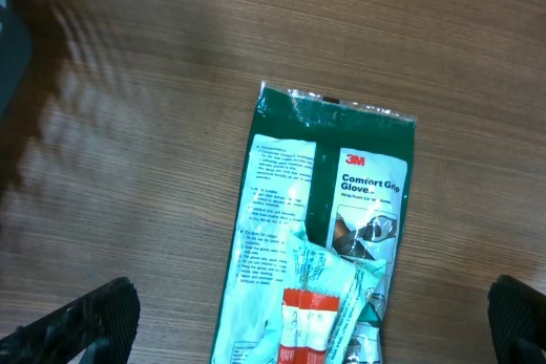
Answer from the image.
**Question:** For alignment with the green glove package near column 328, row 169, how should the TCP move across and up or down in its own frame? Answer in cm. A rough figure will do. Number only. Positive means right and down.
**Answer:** 1, 4

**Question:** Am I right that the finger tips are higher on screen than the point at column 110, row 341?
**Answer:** yes

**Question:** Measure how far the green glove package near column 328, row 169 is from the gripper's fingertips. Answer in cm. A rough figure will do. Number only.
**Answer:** 18

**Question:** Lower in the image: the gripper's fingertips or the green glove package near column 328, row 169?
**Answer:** the gripper's fingertips

